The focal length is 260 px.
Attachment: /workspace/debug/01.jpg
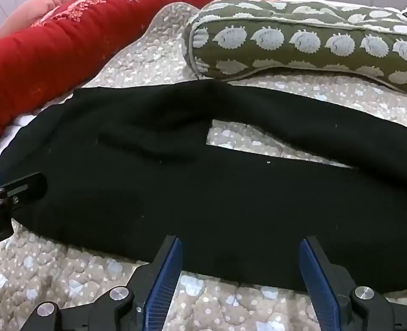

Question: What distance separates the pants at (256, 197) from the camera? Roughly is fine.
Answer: It's 20cm away.

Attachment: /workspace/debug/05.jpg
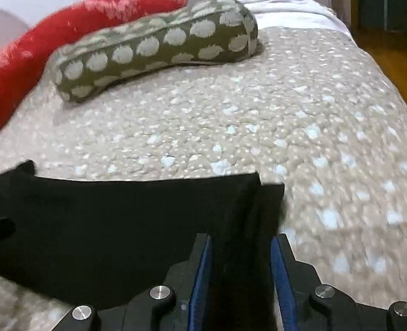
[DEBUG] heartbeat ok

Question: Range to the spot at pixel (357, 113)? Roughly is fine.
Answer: 24cm from the camera.

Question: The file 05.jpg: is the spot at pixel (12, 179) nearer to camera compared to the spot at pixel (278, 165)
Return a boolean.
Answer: false

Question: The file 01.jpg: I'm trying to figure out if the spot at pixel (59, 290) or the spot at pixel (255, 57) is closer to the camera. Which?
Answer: The spot at pixel (59, 290) sits closer.

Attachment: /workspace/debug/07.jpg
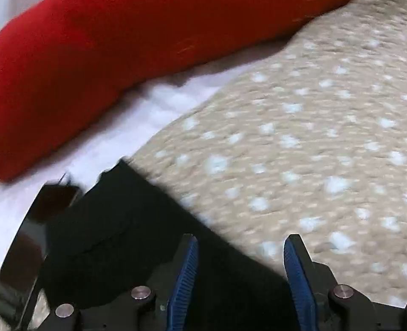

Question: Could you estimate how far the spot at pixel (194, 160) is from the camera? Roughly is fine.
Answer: The depth is 22cm.

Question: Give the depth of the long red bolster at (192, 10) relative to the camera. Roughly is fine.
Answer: Approximately 26cm.

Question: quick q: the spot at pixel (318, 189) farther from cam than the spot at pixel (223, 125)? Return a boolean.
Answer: false

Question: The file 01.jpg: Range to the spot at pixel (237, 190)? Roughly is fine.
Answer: 21cm, roughly.

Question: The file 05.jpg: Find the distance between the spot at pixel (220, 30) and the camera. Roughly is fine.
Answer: Roughly 39cm from the viewpoint.

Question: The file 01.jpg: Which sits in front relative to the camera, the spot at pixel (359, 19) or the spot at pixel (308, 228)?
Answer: The spot at pixel (308, 228) is closer.

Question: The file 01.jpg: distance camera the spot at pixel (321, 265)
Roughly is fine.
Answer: The camera is 9cm from the spot at pixel (321, 265).

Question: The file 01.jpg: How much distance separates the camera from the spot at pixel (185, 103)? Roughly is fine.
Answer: 28cm.

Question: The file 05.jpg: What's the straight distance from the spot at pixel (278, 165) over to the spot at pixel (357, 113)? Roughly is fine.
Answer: They're about 12cm apart.

